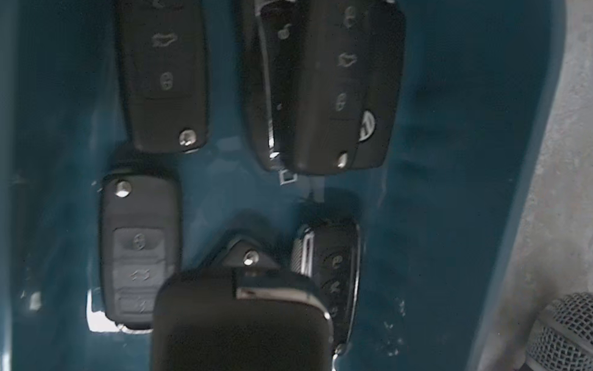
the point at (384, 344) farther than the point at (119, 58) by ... 0.061 m
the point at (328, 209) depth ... 0.190 m
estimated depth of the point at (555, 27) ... 0.139 m
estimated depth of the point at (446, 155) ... 0.175 m
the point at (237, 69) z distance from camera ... 0.161 m
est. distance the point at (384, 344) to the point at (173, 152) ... 0.127 m
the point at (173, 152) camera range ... 0.148 m
